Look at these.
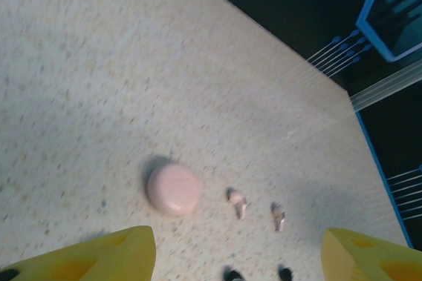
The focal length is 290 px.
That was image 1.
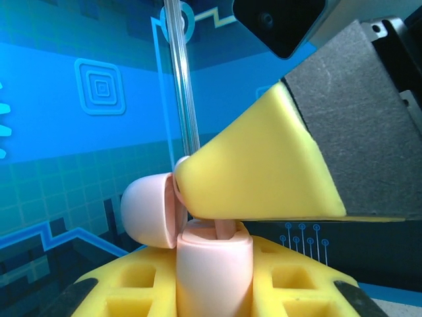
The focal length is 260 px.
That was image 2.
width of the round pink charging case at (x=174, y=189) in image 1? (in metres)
Roughly 0.050 m

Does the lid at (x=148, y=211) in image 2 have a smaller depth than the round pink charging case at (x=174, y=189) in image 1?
Yes

